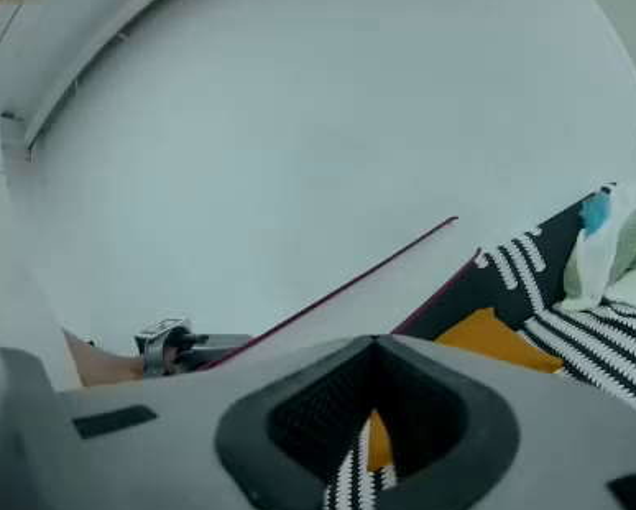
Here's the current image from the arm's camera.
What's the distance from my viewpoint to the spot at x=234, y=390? 0.074 metres.
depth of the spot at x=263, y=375 0.084 metres.
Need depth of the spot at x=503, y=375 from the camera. 0.066 metres.
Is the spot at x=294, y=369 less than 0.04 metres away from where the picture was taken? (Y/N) N.
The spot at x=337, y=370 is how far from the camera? 0.092 metres.
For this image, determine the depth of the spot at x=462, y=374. 0.072 metres.
